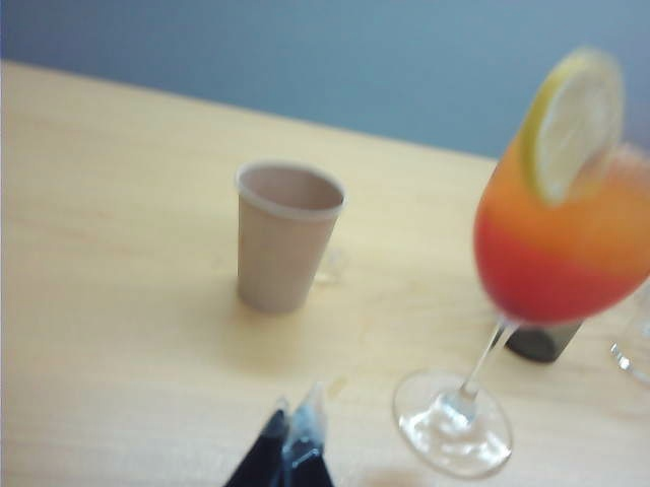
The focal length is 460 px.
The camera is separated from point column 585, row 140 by 16.3 centimeters.
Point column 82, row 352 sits 27.0 centimeters from the camera.
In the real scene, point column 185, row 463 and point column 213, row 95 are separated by 55.8 centimeters, point to point.
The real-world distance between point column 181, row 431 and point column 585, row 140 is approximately 22.9 centimeters.
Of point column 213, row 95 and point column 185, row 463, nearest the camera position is point column 185, row 463.
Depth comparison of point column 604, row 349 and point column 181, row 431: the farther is point column 604, row 349.
